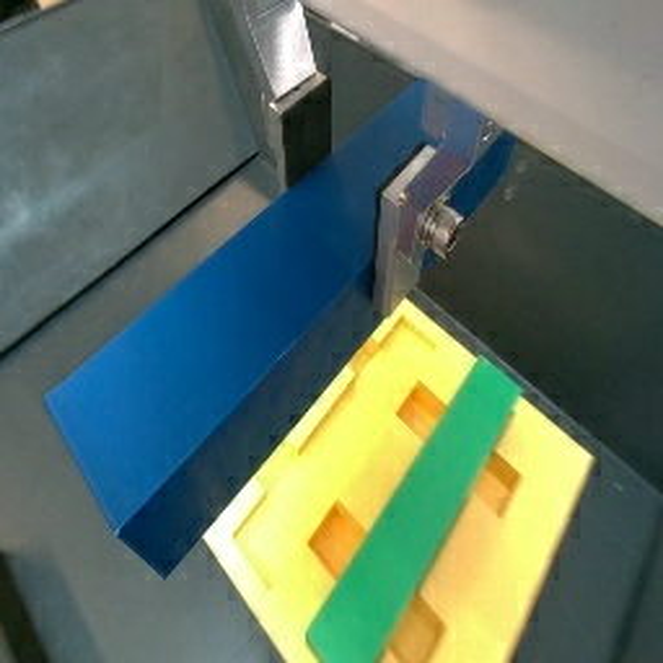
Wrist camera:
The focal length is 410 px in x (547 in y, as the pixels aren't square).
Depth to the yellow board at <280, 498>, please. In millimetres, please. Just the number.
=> 296
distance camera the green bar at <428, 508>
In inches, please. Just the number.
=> 10
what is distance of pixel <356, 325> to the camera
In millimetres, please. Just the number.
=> 150
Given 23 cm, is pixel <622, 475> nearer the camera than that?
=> no
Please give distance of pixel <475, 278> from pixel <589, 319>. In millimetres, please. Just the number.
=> 98
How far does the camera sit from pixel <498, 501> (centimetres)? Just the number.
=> 31
